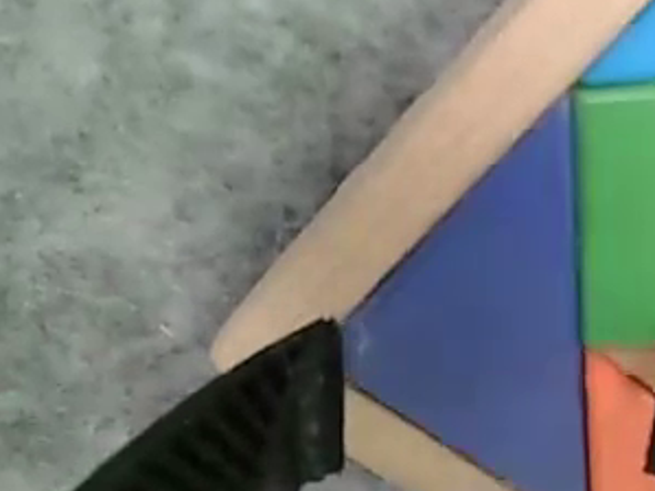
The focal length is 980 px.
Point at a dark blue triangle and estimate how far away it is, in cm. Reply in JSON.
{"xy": [500, 277], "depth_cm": 13.2}
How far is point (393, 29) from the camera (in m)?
0.12
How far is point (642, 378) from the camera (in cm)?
14.2
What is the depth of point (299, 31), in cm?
12.1
